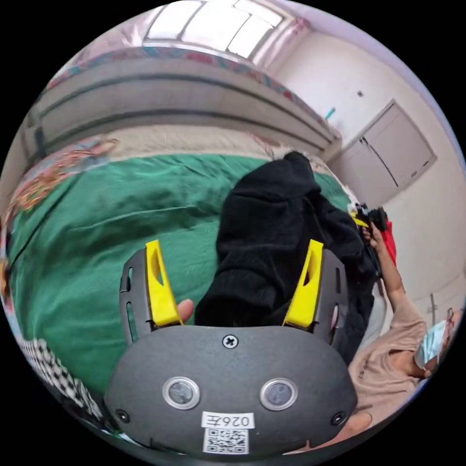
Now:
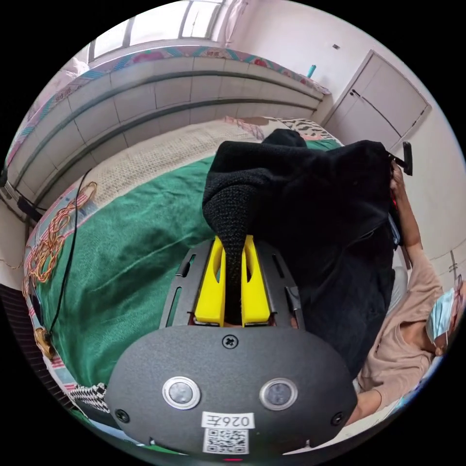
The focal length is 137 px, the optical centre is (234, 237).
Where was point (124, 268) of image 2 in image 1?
[118, 215]
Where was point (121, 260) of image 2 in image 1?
[119, 206]
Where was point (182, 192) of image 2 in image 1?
[197, 170]
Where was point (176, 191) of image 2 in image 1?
[193, 168]
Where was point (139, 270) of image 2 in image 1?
[132, 222]
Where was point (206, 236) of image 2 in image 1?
[207, 212]
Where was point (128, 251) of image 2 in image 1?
[130, 200]
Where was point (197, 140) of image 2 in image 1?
[218, 140]
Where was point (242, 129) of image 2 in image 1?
[258, 144]
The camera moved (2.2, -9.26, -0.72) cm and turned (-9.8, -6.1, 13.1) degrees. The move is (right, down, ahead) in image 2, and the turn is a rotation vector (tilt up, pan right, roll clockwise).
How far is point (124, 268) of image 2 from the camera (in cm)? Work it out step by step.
Match in image 1: (118, 215)
Lens distortion: too large to triangulate
Depth ≈ 22.5 cm
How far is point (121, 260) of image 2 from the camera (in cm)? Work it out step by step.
Match in image 1: (119, 206)
Lens distortion: too large to triangulate
Depth ≈ 22.5 cm
